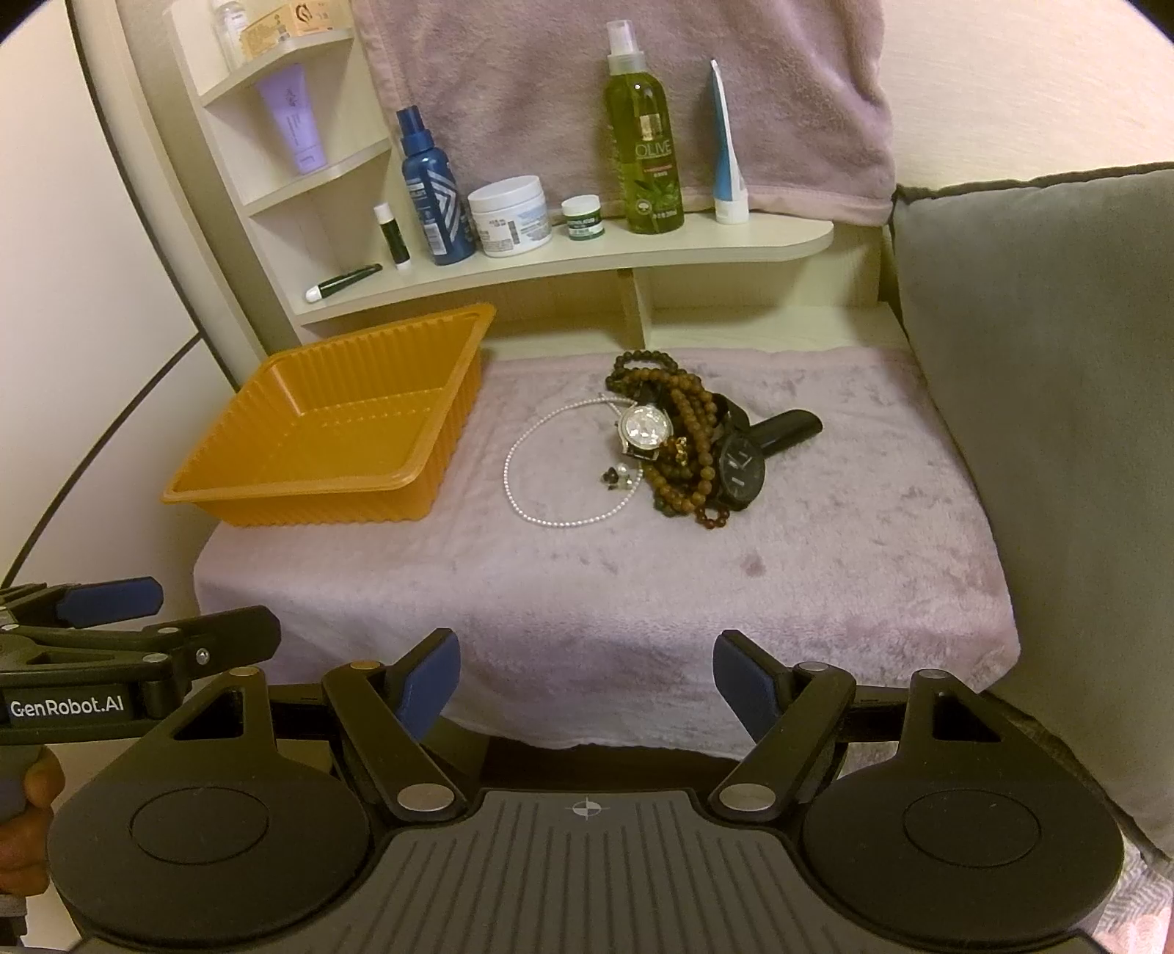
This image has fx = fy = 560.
Query: depth from camera for the lilac towel
(in centimeters) Digits only.
Result: 36.2
Query: depth from camera for the silver watch located at [644, 428]
(in centimeters) Digits only.
Result: 34.9
Query: depth from camera for the black watch located at [742, 463]
(in centimeters) Digits only.
Result: 32.3
Query: depth from camera for the grey cushion
(in centimeters) Digits only.
Result: 22.9
Query: Tell me the width of the silver watch located at [644, 428] in the real world. (in centimeters) Digits only.
Result: 3.3
